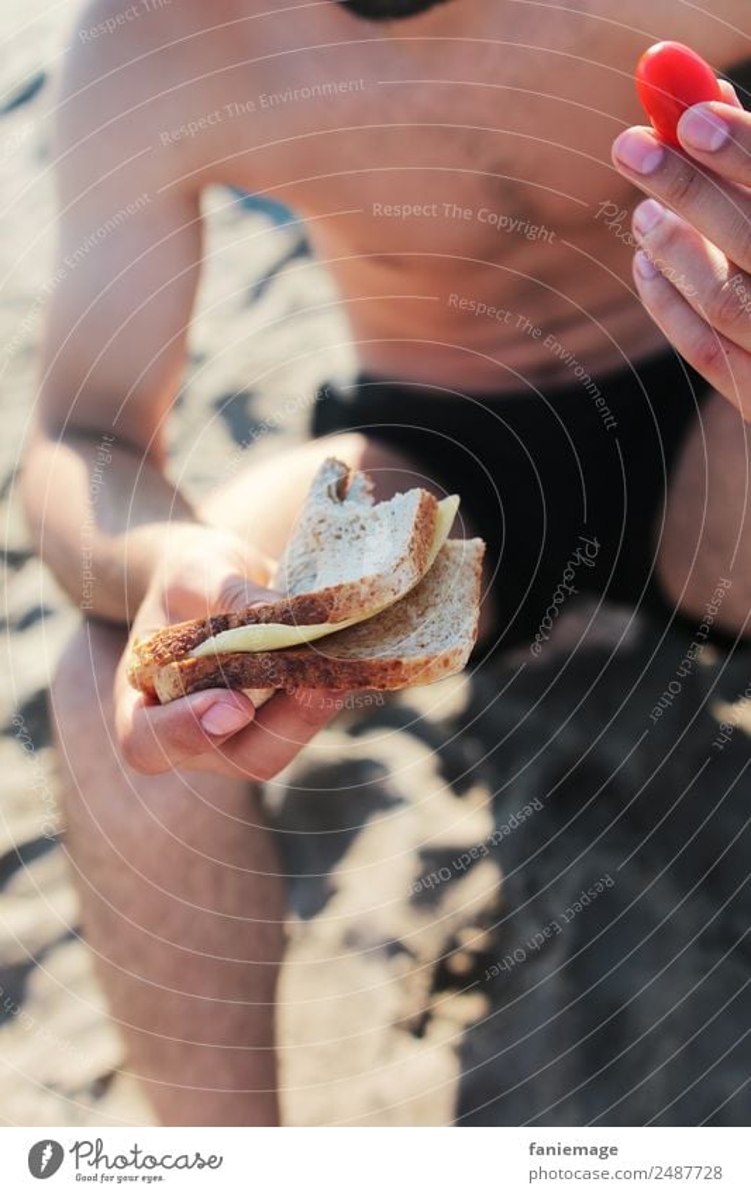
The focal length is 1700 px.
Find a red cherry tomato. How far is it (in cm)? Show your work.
Pixel: (674, 85)
Opposite edges: (665, 140), (679, 42)
Size in the image = √((679 − 665)² + (140 − 42)²) = 99 px
True size ≈ 3.0 cm
Distance from the camera = focal length × true size ÷ size in the image = 1700 × 3.0 ÷ 99 = 51.5 cm
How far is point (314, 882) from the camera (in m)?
0.679
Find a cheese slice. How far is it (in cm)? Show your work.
Pixel: (317, 630)
Opposite edges: (193, 655), (458, 506)
Size in the image = √((458 − 193)² + (655 − 506)²) = 304 px
True size ≈ 9.6 cm
Distance from the camera = focal length × true size ÷ size in the image = 1700 × 9.6 ÷ 304 = 53.7 cm
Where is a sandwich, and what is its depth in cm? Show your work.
Pixel: (337, 605)
Opposite edges: (134, 686), (483, 545)
Size in the image = √((483 − 134)² + (686 − 545)²) = 376 px
True size ≈ 12.2 cm
Distance from the camera = focal length × true size ÷ size in the image = 1700 × 12.2 ÷ 376 = 55.2 cm
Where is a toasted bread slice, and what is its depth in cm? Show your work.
Pixel: (362, 647)
Opposite edges: (162, 700), (478, 605)
Size in the image = √((478 − 162)² + (700 − 605)²) = 330 px
True size ≈ 10.6 cm
Distance from the camera = focal length × true size ÷ size in the image = 1700 × 10.6 ÷ 330 = 54.6 cm
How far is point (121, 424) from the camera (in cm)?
69.3
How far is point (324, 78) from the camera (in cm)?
65.9
